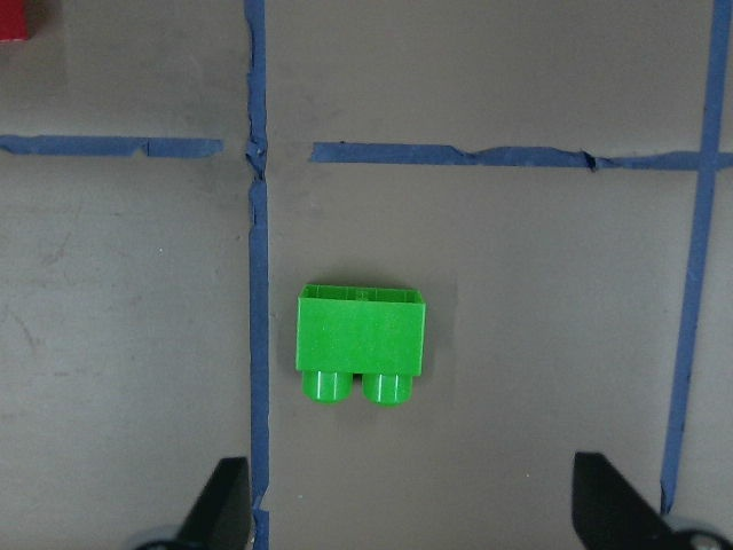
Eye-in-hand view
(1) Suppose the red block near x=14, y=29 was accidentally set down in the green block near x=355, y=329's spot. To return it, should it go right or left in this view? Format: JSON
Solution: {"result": "left"}
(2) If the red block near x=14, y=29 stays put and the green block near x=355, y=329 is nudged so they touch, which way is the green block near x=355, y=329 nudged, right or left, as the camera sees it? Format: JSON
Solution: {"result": "left"}
